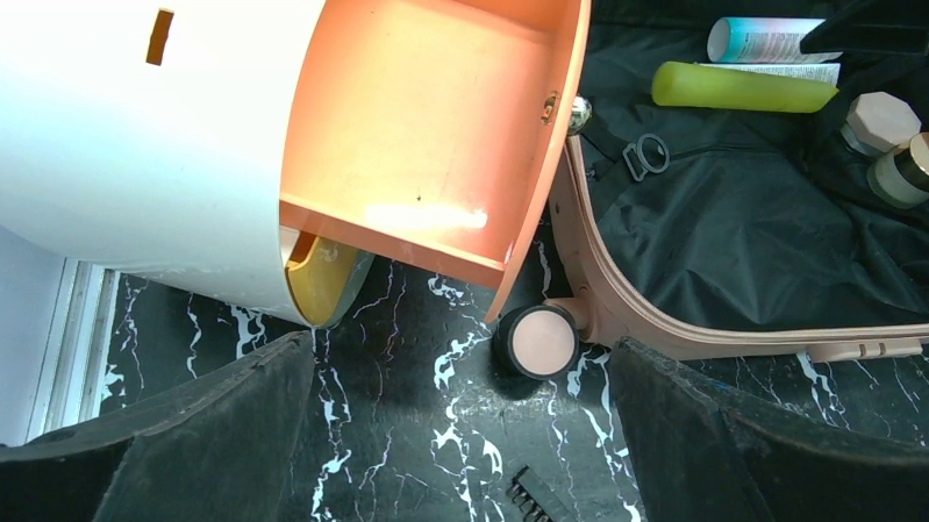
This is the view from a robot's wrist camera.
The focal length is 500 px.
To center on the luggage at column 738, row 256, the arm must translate right.
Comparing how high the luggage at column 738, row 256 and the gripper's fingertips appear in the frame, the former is higher.
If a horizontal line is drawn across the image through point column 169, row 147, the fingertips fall below it.
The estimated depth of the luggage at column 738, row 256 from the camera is 454 mm.
